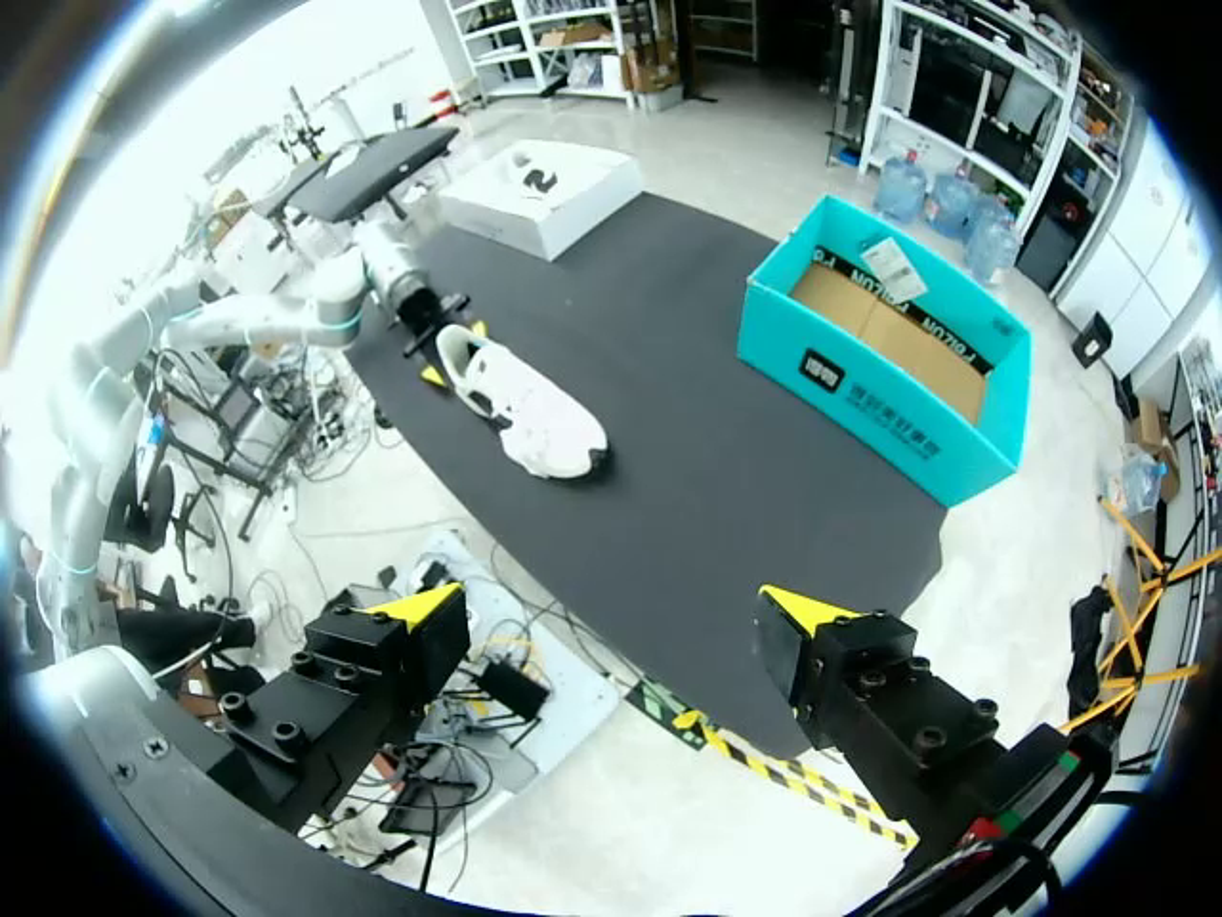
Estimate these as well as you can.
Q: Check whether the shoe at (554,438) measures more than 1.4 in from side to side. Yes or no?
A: yes
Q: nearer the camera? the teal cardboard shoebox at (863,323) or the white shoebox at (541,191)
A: teal cardboard shoebox
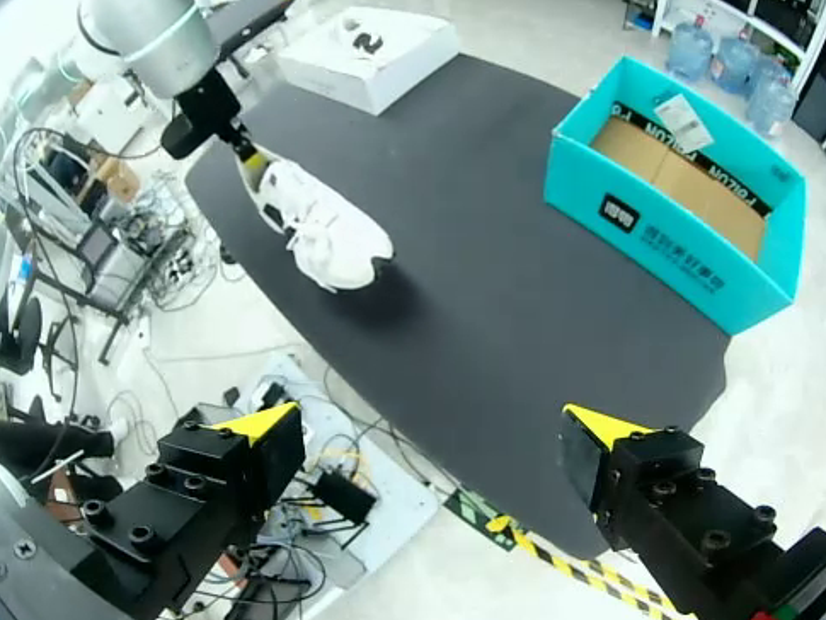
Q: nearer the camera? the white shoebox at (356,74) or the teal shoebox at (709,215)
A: teal shoebox
